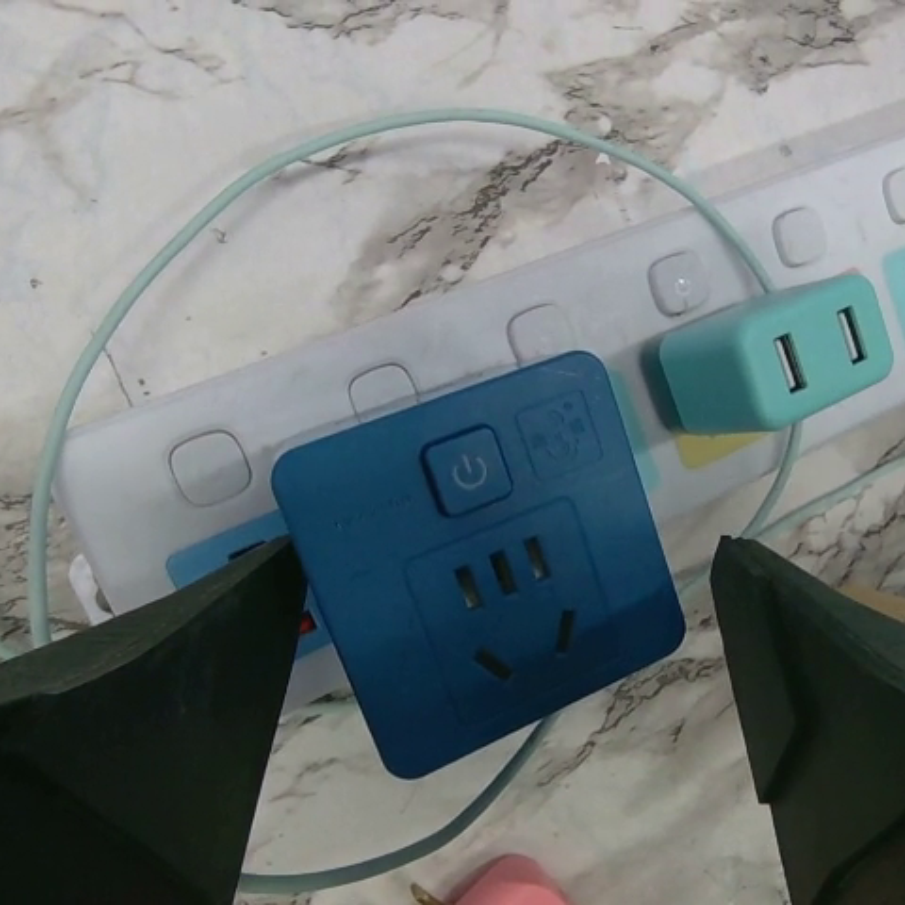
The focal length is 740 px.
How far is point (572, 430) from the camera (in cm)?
12.7
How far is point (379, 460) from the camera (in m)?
0.118
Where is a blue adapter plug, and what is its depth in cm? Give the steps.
Location: (474, 532)
Endpoints: (327, 623), (647, 503)
Span in pixels = √((647 - 327)² + (623 - 503)²) = 342 px
Actual span ≈ 5.7 cm
Distance from the camera = focal length · actual span / span in pixels = 740 · 5.7 / 342 = 12.3 cm
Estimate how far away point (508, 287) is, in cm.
18.1
